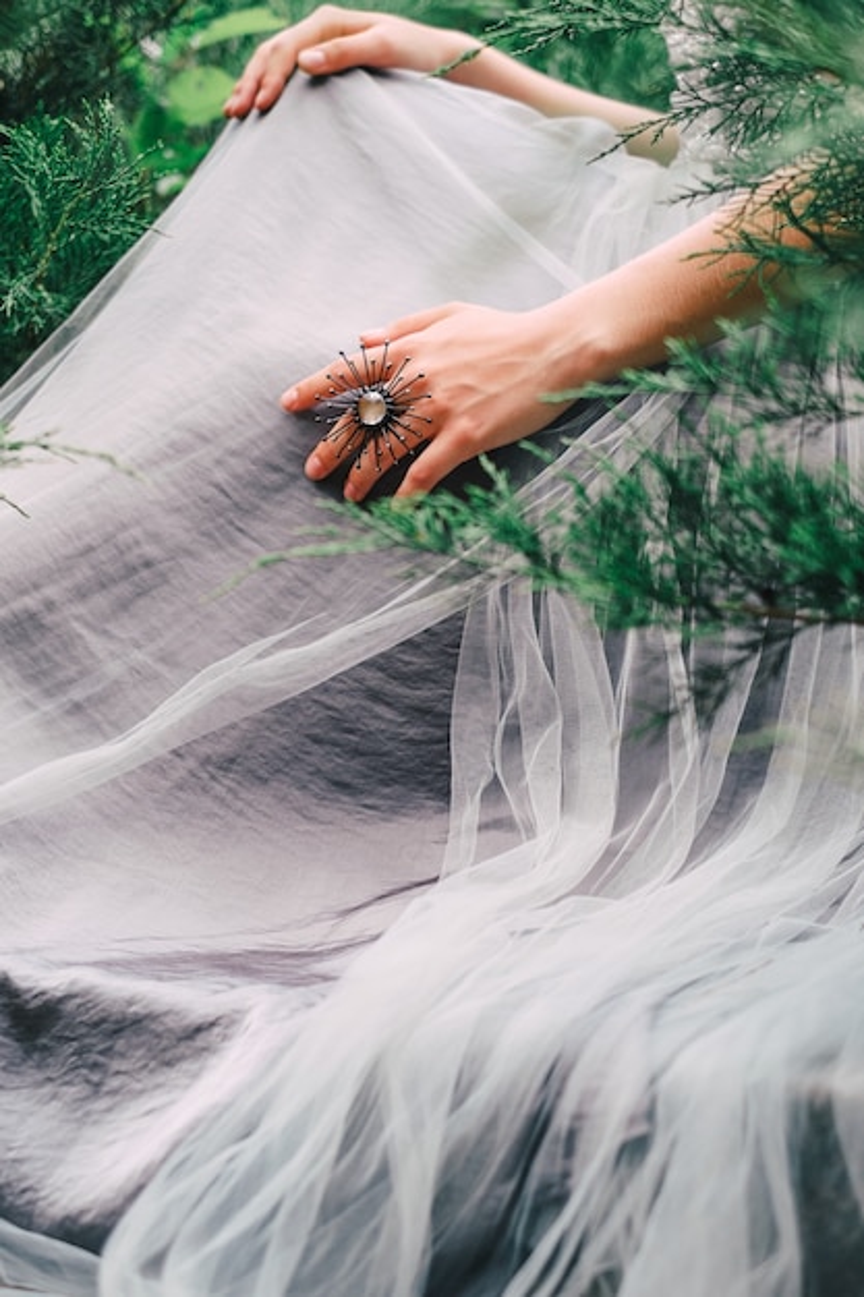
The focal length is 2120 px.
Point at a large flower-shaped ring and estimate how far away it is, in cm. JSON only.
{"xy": [373, 411], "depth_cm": 125.5}
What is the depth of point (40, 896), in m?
1.188
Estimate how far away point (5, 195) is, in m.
1.401
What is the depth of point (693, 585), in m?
0.975
